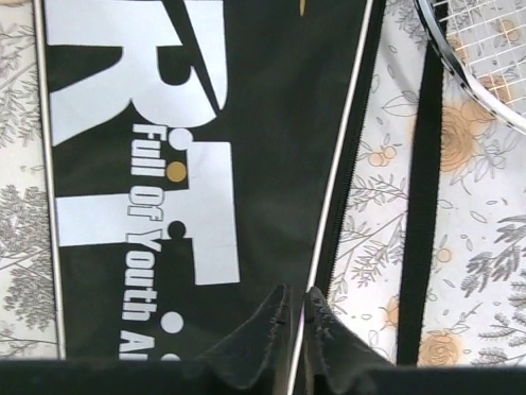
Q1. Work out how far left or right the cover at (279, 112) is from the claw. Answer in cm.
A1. Around 1.2 cm to the left.

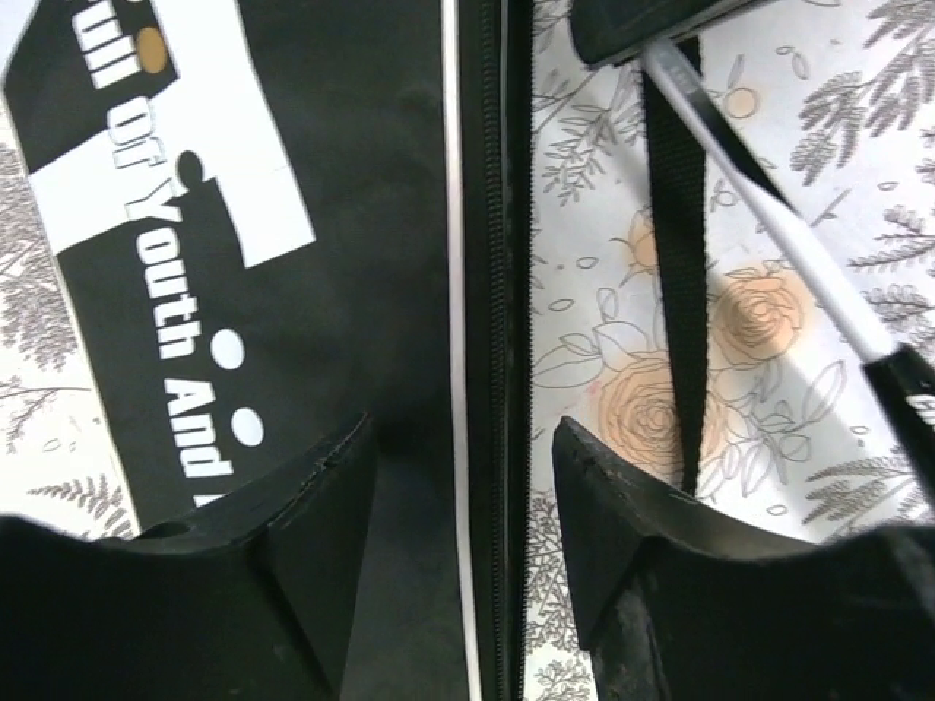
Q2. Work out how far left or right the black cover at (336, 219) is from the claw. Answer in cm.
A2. Around 3.2 cm to the left.

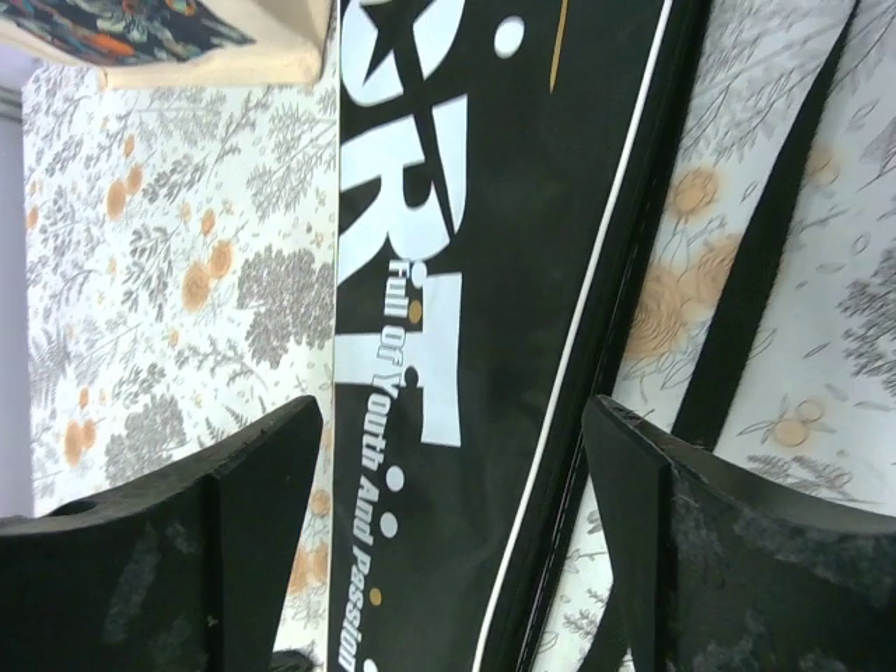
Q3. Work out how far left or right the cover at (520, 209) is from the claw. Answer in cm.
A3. Around 3.2 cm to the right.

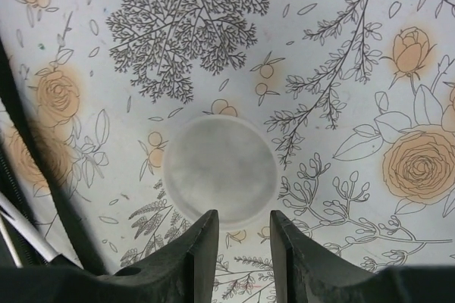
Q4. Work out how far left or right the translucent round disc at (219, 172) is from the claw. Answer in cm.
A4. Around 1.3 cm to the left.

